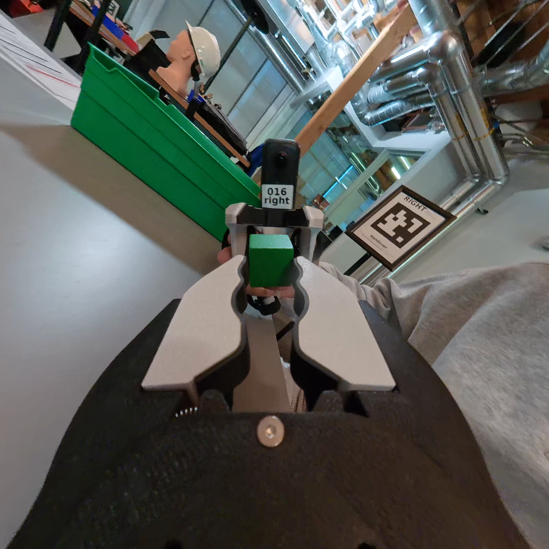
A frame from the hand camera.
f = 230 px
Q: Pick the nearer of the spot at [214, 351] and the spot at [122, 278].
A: The spot at [214, 351]
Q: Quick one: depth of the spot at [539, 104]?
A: 97.1 inches
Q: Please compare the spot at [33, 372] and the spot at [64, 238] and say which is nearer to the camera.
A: The spot at [33, 372]
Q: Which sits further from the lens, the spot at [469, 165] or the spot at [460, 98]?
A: The spot at [469, 165]
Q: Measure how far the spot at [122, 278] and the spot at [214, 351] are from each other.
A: 6.4 inches
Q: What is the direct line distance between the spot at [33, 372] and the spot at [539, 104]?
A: 165.9 inches
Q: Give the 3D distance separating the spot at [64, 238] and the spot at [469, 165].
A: 143.0 inches
